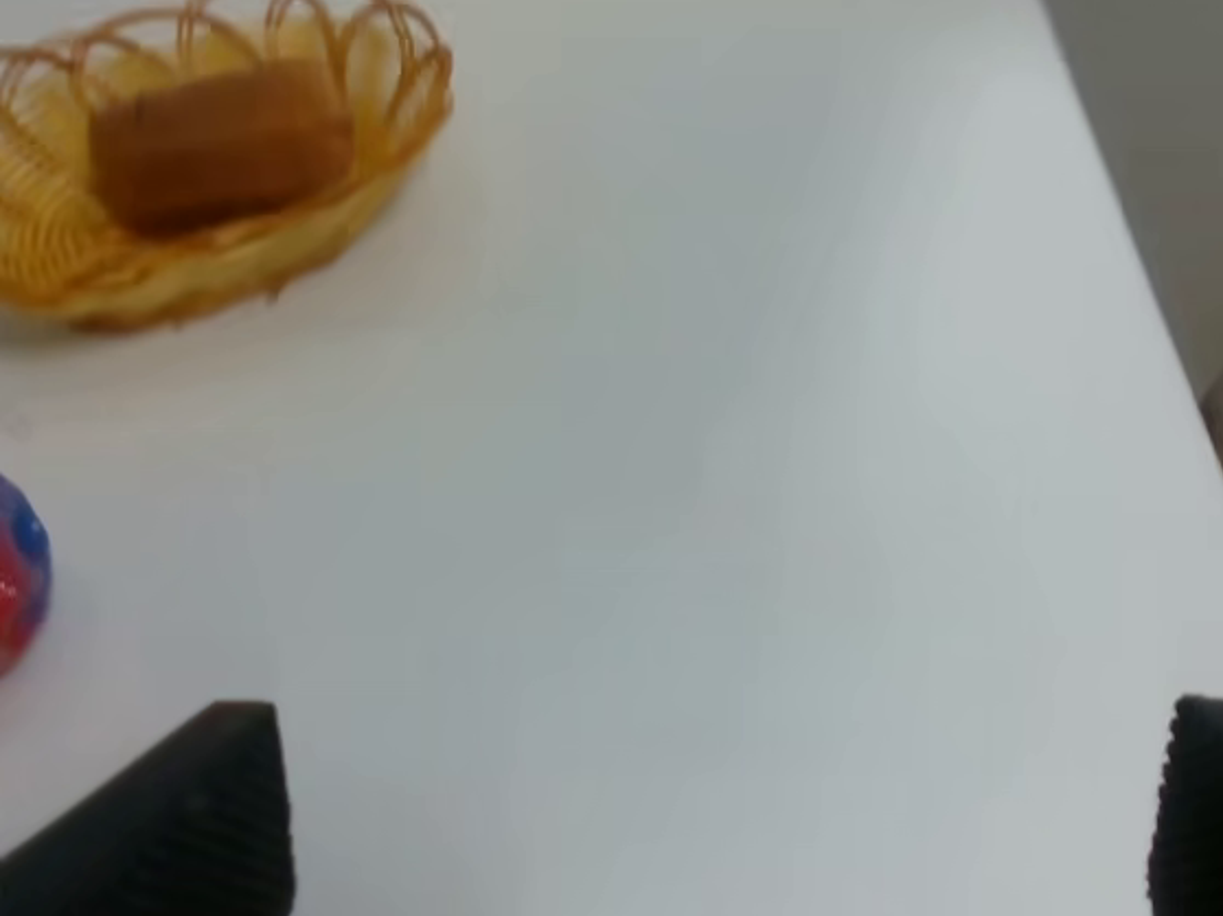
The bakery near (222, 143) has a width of 1.6 in.
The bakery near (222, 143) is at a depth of 15.7 in.
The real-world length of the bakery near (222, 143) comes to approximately 3.1 in.
